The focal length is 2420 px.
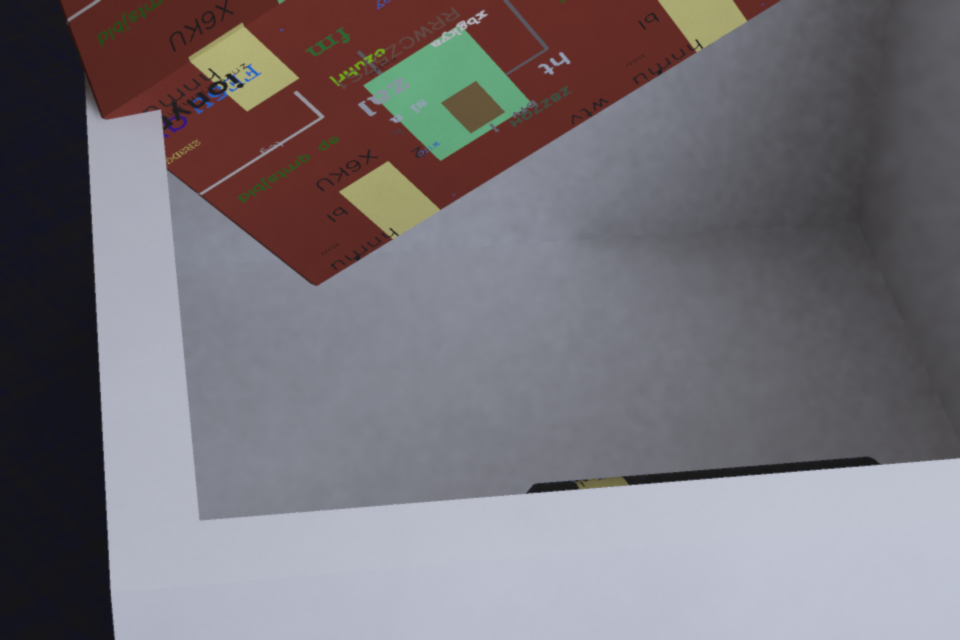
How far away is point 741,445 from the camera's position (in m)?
0.718

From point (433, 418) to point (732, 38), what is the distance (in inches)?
6.02

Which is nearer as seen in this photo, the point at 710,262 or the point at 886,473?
the point at 886,473

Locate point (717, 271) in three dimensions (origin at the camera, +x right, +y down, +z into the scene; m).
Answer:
(0.077, -0.016, 0.784)

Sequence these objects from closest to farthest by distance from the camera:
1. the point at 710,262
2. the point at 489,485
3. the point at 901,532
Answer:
the point at 901,532 < the point at 489,485 < the point at 710,262

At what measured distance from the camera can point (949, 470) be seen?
0.384 m

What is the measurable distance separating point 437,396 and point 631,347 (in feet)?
0.214

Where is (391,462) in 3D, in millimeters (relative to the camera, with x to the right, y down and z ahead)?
(-26, 42, 707)

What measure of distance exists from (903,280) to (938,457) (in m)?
0.071

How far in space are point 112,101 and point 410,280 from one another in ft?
1.069

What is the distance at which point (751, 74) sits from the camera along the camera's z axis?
0.765 meters

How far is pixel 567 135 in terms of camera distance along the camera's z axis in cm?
76.9

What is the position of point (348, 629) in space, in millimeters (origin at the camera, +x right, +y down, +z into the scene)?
(-20, 47, 370)

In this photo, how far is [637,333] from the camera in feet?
2.486

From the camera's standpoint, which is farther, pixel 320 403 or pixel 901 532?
pixel 320 403

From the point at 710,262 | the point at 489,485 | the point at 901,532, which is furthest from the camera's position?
the point at 710,262

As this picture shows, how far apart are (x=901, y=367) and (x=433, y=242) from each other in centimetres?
15.6

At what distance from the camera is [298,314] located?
760 mm

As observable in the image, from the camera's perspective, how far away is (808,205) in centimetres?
80.2

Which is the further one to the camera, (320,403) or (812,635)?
(320,403)

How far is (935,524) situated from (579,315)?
0.392 metres

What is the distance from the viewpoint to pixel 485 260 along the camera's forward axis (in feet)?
2.576

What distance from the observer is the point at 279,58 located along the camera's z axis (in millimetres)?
458
